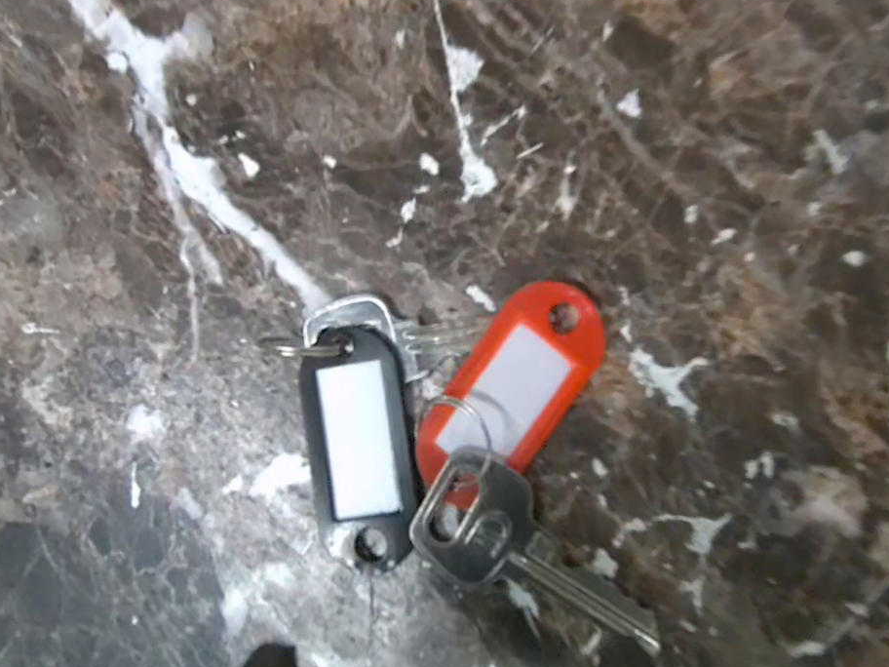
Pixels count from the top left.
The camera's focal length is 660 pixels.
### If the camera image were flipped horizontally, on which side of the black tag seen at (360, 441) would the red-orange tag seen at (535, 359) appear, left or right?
left

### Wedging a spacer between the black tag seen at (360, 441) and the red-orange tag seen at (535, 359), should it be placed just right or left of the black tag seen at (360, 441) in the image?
right

